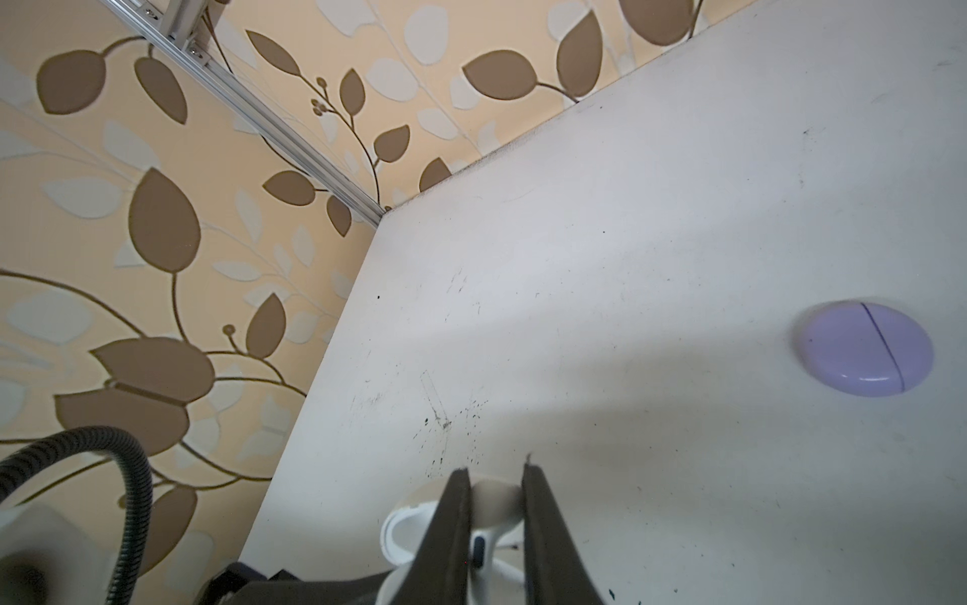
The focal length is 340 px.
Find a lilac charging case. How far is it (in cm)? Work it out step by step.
Position in the image: (864, 347)
Edge pixels: (855, 394), (874, 304)
Apparent span = √((874 - 855)² + (394 - 304)²) = 92 px
Physical span ≈ 4.7 cm
Distance from the camera = focal length · physical span / apparent span = 340 · 4.7 / 92 = 17.4 cm
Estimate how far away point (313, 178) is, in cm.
73.4
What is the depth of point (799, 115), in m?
0.288
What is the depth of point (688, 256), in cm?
28.5
